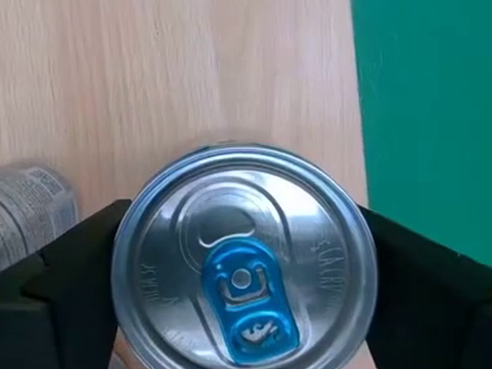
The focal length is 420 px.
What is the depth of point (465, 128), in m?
0.260
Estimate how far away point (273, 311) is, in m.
0.081
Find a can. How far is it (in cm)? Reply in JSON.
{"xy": [246, 263], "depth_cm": 8.1}
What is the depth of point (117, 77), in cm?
20.9
